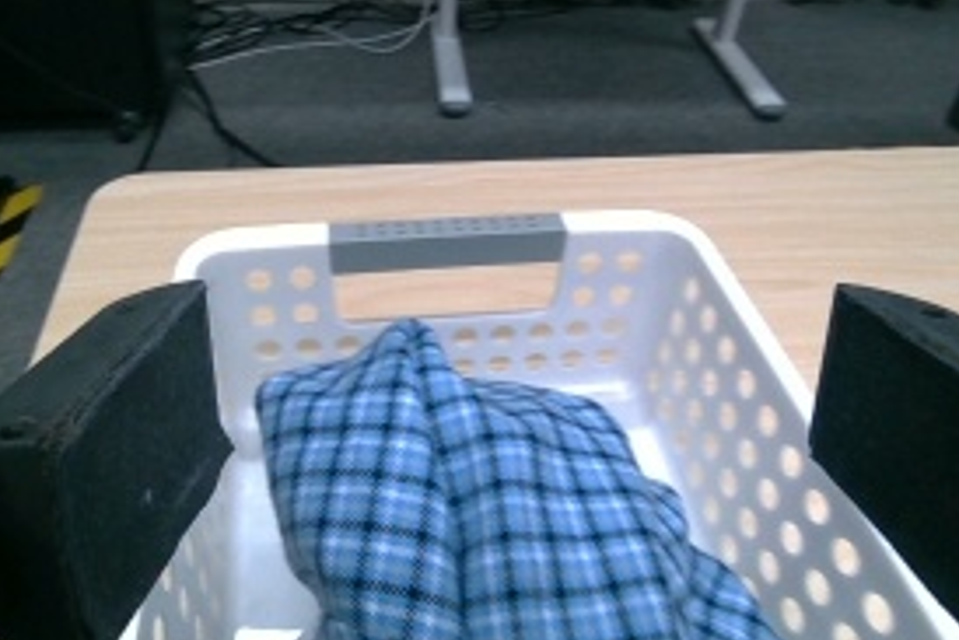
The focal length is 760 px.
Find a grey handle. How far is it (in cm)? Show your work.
Position in the image: (449, 243)
Edge pixels: (330, 249), (564, 237)
Size in the image = sqrt((564 - 330)^2 + (249 - 237)^2) = 234 px
Real size: about 7.8 cm
Distance from the camera = focal length * real size / size in the image = 760 * 7.8 / 234 = 25.3 cm
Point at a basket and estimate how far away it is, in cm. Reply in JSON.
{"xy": [652, 340], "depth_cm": 28.3}
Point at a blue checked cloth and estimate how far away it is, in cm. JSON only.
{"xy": [502, 568], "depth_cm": 14.6}
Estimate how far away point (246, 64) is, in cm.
190.9
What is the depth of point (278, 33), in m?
2.05
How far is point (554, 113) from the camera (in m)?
1.78
